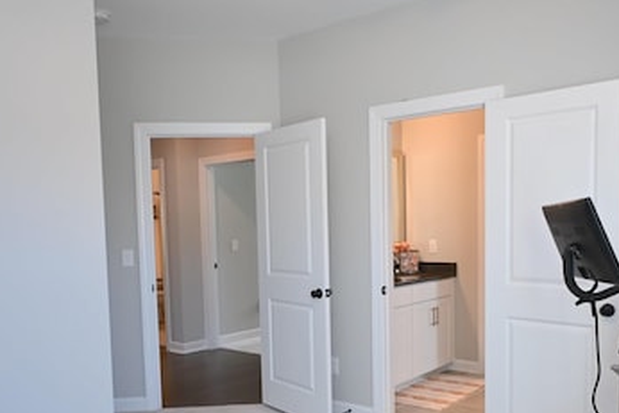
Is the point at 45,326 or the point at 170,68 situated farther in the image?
the point at 170,68

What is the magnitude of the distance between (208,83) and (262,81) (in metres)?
0.38

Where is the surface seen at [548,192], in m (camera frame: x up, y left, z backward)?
(0.07, -1.21, -2.84)

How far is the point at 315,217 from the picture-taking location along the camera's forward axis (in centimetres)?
370

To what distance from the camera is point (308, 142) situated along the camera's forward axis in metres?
3.76

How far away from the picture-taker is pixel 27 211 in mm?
2624

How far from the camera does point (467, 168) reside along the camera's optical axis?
16.3 feet

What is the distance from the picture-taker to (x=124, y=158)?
169 inches

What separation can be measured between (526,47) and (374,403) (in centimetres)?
234

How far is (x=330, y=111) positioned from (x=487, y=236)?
4.82 feet

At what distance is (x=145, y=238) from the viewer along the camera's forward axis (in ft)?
14.0

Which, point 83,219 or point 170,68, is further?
point 170,68

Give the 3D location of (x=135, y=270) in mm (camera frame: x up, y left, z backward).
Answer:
(-479, 1249, -4251)

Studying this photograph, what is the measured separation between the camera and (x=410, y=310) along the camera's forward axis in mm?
4442

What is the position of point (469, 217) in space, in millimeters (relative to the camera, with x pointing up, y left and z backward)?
(-100, -1404, -4941)

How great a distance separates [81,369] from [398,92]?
2364mm

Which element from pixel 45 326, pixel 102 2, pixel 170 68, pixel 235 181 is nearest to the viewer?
pixel 45 326

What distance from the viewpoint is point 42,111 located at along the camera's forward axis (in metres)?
2.70

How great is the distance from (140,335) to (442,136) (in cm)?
303

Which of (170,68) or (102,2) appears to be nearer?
(102,2)

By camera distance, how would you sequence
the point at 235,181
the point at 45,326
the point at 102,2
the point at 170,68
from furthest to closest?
the point at 235,181
the point at 170,68
the point at 102,2
the point at 45,326

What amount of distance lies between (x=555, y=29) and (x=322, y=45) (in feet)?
5.27

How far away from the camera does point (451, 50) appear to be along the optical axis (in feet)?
11.1
